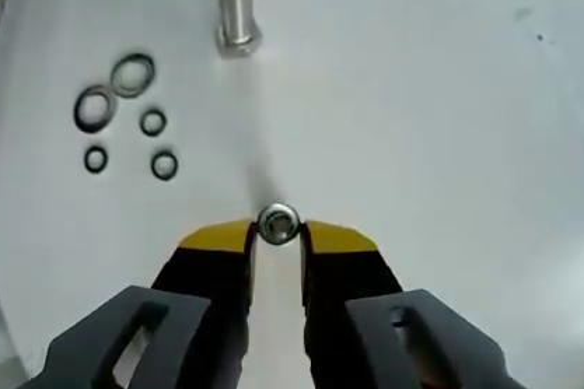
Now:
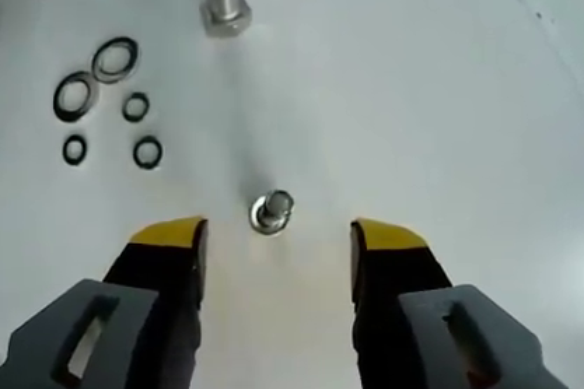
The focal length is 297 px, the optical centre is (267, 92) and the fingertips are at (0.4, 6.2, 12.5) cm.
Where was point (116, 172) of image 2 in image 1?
[135, 183]
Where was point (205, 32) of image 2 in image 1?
[218, 53]
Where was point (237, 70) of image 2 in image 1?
[248, 90]
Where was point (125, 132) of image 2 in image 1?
[143, 145]
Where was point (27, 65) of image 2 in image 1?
[45, 75]
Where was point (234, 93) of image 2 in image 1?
[245, 111]
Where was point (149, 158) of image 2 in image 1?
[166, 170]
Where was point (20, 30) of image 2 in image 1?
[37, 39]
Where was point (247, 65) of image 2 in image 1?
[257, 85]
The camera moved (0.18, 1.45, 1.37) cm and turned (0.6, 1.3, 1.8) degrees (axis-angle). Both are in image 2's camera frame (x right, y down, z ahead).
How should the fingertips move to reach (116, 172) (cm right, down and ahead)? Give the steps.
In image 1: (135, 183)
Lens distortion: noticeable, but triangulation still works here
Corrected for the turn = (135, 183) rotated by (-0.6, -1.3, -1.8) degrees = (129, 192)
Disparity in y = 192 - 172 = 20 px
Pixels from centre = 192 - 92 = 100 px
Depth = (focal length * move down - pixels from centre * move ahead) / disparity = (297 * 1.45 - 100 * 1.37) / 20 = (430.65 - 137) / 20 = 293.65 / 20 = 14.7 cm
Right of the camera: about -8.4 cm
Down from the camera: about 4.5 cm
Offset = (right, down, depth) - fingertips = (-8.4, 4.5, 14.7) - (0.4, 6.2, 12.5) = (-8.8, -1.7, 2.2) cm
Is that point where the fingertips would close? no
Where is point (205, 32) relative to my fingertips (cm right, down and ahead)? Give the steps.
In image 1: (218, 53)
Lens distortion: small
Corrected for the turn = (218, 53) rotated by (-0.6, -1.3, -1.8) degrees = (210, 58)
Disparity in y = 58 - 32 = 26 px
Pixels from centre = 58 - 92 = -34 px
Depth = (focal length * move down - pixels from centre * move ahead) / disparity = (297 * 1.45 - (-34) * 1.37) / 26 = (430.65 - (-46.58)) / 26 = 477.23 / 26 = 18.4 cm
Right of the camera: about -4.0 cm
Down from the camera: about -3.8 cm
Offset = (right, down, depth) - fingertips = (-4.0, -3.8, 18.4) - (0.4, 6.2, 12.5) = (-4.4, -10.0, 5.9) cm
Is that point where the fingertips would close? no
